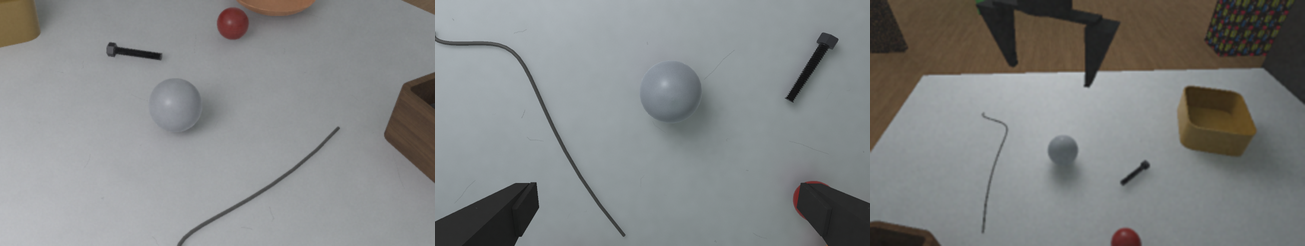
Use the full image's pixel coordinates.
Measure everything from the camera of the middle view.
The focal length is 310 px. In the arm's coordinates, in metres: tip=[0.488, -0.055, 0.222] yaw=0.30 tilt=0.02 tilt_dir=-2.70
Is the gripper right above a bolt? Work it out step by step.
Bolt: pixel (812, 63)
Where the gripper would land: (660, 111)
Gap right in the image ~ 0.143 m
Gap up in the image ~ 0.037 m
Image right, in the arm's axes = (cos(yaw), sin(yaw)) = (cos(0.30), sin(0.30)) = (0.955, 0.296)
Image up, in the arm's axes = (-sin(yaw), cos(yaw)) = (-0.296, 0.955)
Move = gap right * image right + gap up * image up = 0.143 * (0.955, 0.296) + 0.037 * (-0.296, 0.955) = (0.126, 0.078) m
Goal = tip + move = (0.488, -0.055) + (0.126, 0.078) = (0.614, 0.023) m
Distance to move = sqrt(0.126**2 + 0.078**2) = 0.148 m
Lined up (within 0.02 m)? 0.148 >= 0.02, so no
